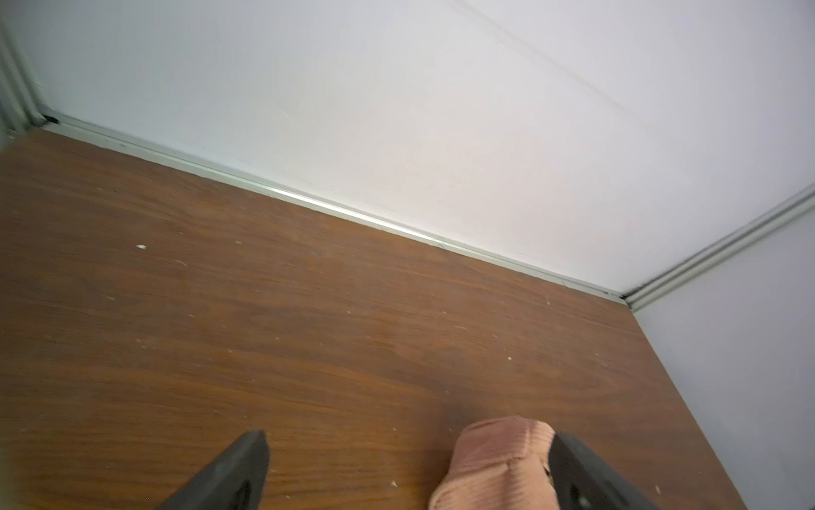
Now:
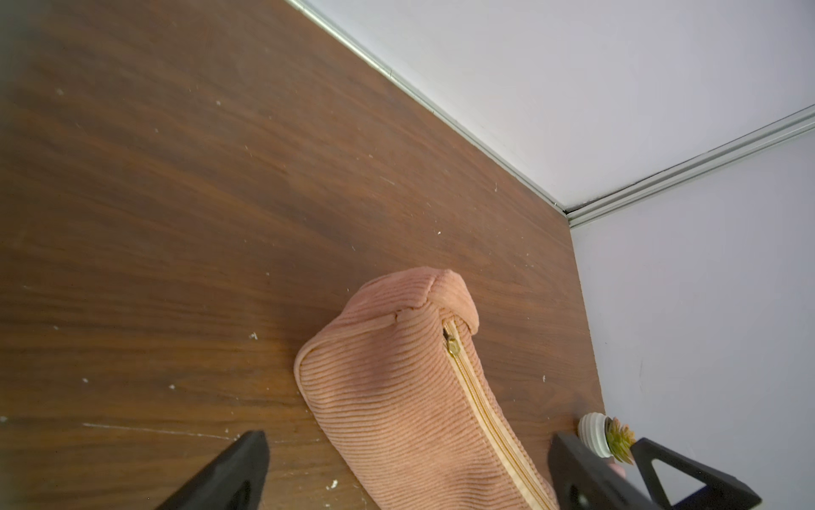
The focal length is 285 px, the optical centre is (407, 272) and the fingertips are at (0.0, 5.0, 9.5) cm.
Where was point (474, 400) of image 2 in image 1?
out of view
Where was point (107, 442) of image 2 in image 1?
out of view
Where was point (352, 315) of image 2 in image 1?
[472, 464]
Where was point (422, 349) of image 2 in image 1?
[533, 490]
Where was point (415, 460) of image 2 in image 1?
out of view
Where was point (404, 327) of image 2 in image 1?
[516, 474]
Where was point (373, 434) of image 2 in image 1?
out of view
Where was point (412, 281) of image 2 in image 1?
[513, 435]
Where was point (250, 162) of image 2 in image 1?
[371, 346]
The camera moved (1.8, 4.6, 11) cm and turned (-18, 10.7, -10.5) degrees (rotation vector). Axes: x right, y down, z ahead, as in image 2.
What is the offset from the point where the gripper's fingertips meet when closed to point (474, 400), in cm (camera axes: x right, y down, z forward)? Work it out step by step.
Match in image 1: out of view, so can't triangulate
Depth by eye ≈ 16.9 cm
Right of the camera ≈ 4.0 cm
Down from the camera ≈ 7.0 cm
From the fingertips = (right, down, depth) - fingertips = (4.0, 7.0, 16.9) - (0.0, 5.0, 9.5) = (4.0, 2.0, 7.4) cm
Between the fingers? no
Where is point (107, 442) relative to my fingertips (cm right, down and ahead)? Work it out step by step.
Match in image 1: out of view, so can't triangulate
Depth by eye ≈ 14.6 cm
Right of the camera ≈ -15.5 cm
Down from the camera ≈ 8.1 cm
From the fingertips = (right, down, depth) - fingertips = (-15.5, 8.1, 14.6) - (0.0, 5.0, 9.5) = (-15.5, 3.1, 5.1) cm
Between the fingers? no
